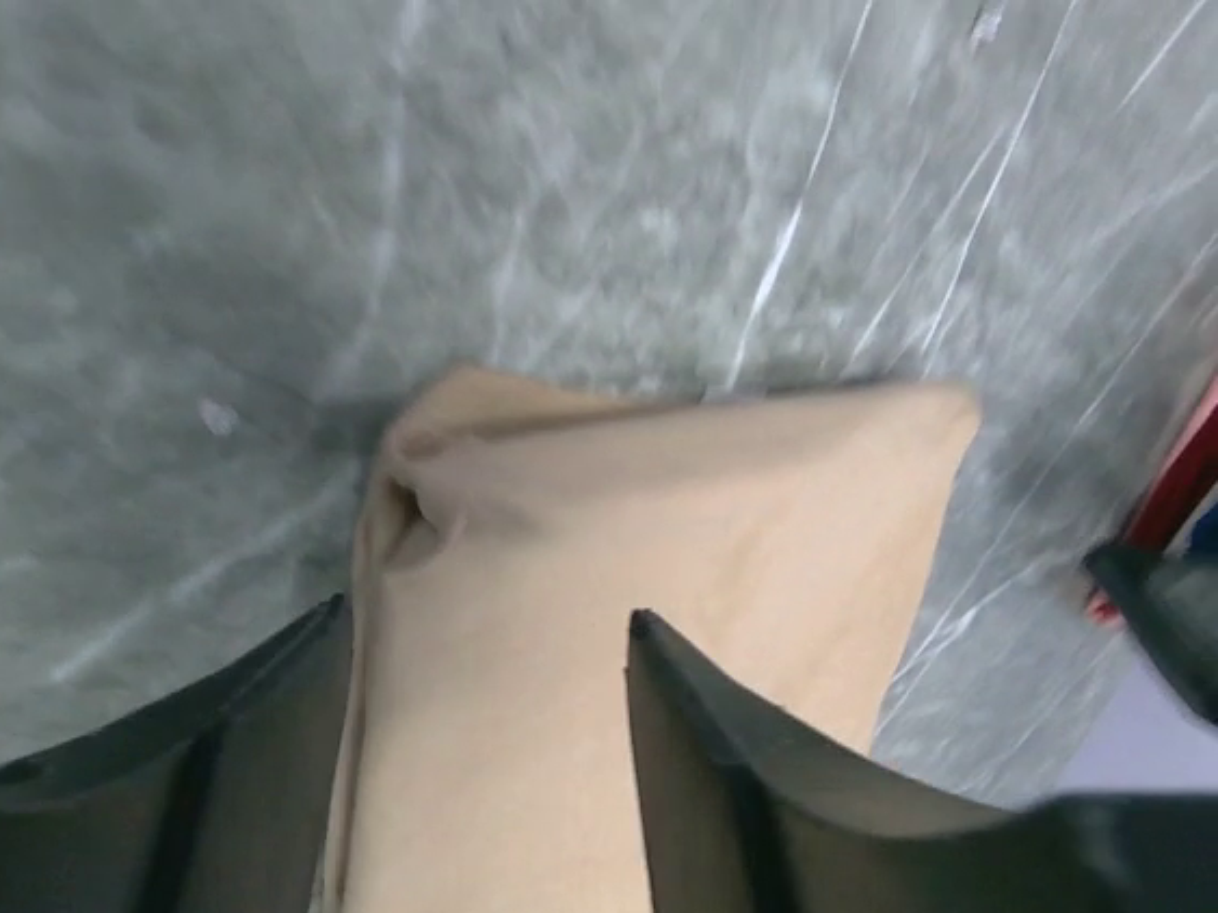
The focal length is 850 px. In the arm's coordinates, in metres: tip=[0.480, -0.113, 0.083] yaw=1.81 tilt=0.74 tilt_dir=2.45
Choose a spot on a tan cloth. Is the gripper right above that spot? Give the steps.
Tan cloth: pixel (715, 485)
Spot straight below the gripper: (331, 495)
Offset right in the picture ≈ 0.096 m
Offset up in the picture ≈ -0.011 m
Picture right, in the arm's axes = (cos(yaw), sin(yaw)) = (cos(1.81), sin(1.81)) = (-0.237, 0.972)
Picture up, in the arm's axes = (-sin(yaw), cos(yaw)) = (-0.972, -0.237)
Move = offset right × picture right + offset up × picture up = 0.096 × (-0.237, 0.972) + (-0.011) × (-0.972, -0.237) = (-0.012, 0.096) m
New position = tip + move = (0.480, -0.113) + (-0.012, 0.096) = (0.468, -0.017) m
Length of the move = √((-0.012)² + 0.096²) = 0.097 m
Lined up (within 0.02 m)? 0.097 ≥ 0.02, so no
